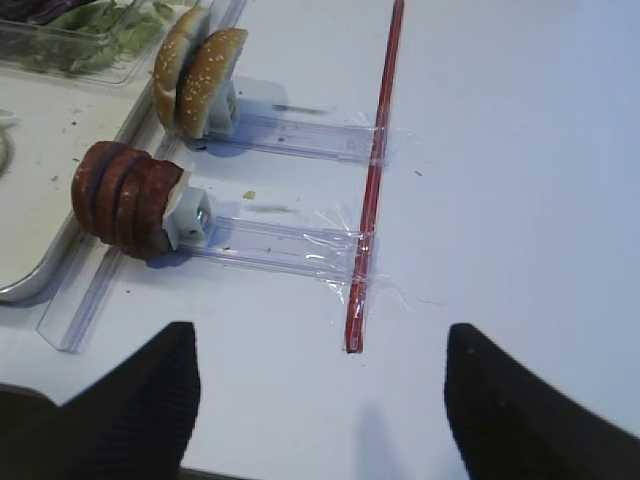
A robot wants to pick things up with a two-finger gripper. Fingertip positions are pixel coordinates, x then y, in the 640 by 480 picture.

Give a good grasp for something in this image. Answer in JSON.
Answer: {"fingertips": [[68, 230], [212, 180]]}

